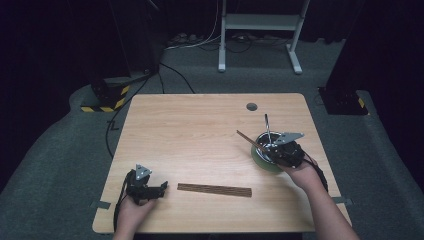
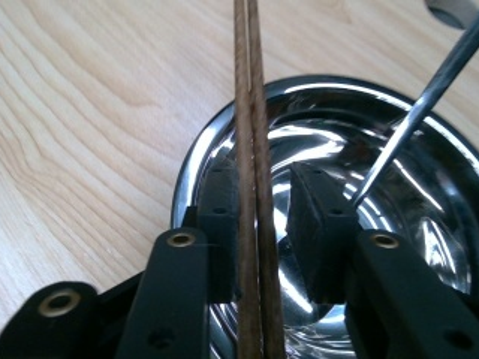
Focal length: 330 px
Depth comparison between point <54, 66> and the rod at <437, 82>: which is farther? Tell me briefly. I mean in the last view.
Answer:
I'd go with point <54, 66>.
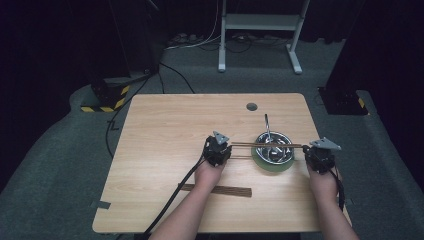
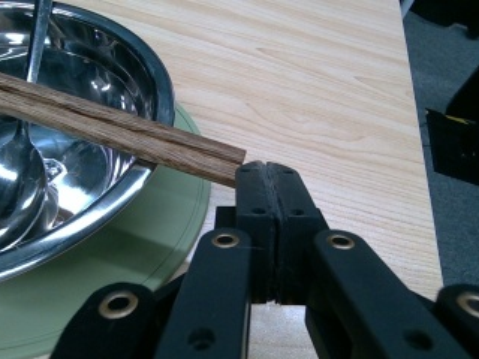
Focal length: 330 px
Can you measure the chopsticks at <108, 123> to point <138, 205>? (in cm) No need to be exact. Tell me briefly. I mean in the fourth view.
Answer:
They're about 5 cm apart.
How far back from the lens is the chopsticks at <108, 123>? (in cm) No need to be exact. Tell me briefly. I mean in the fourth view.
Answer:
Roughly 10 cm.
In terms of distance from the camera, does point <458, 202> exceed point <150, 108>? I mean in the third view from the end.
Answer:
no
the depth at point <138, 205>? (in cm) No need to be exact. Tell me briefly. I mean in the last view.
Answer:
Around 15 cm.
